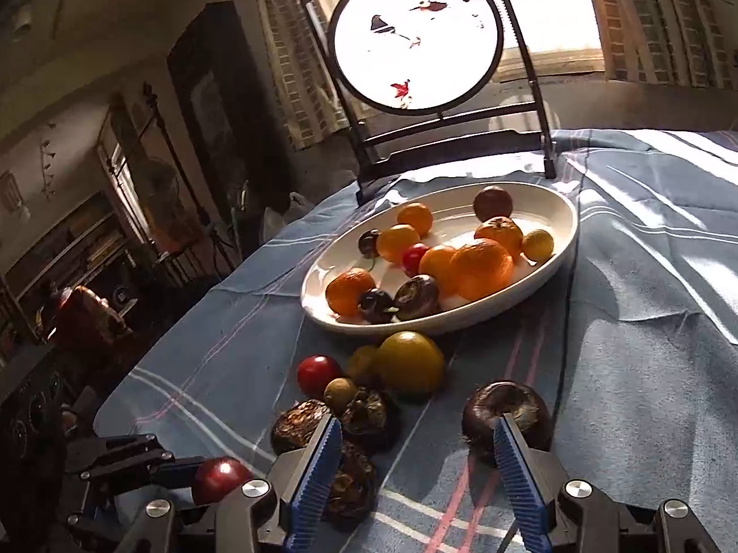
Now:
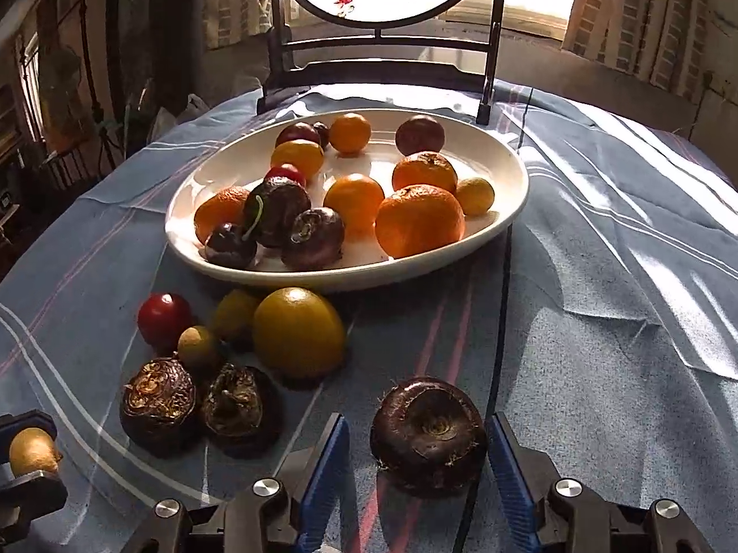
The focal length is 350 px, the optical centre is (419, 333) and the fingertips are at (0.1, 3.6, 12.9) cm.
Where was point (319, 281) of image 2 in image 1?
[421, 325]
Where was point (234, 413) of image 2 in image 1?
[365, 417]
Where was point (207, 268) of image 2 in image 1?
[337, 327]
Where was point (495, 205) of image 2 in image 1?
[555, 249]
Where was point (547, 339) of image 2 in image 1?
[598, 342]
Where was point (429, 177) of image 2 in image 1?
[497, 237]
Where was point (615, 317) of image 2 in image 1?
[661, 316]
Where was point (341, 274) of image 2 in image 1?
[436, 318]
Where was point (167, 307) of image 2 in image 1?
[321, 366]
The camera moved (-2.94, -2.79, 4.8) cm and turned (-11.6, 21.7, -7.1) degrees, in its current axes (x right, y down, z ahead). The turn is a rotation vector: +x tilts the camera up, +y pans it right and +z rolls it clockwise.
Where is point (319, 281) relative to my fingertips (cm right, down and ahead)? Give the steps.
Same point in image 1: (421, 325)
Lens distortion: too large to triangulate
Depth by eye ≈ 14.1 cm
Right of the camera ≈ -4.2 cm
Down from the camera ≈ -2.2 cm
Offset = (right, down, depth) − fingertips = (-4.2, -2.2, 14.1) − (0.1, 3.6, 12.9) = (-4.3, -5.8, 1.2) cm
Between the fingers? no
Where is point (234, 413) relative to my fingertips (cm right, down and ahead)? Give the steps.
Same point in image 1: (365, 417)
Lens distortion: too large to triangulate
Depth by eye ≈ 11.5 cm
Right of the camera ≈ -6.9 cm
Down from the camera ≈ 3.0 cm
Offset = (right, down, depth) − fingertips = (-6.9, 3.0, 11.5) − (0.1, 3.6, 12.9) = (-7.0, -0.6, -1.4) cm
Between the fingers? no
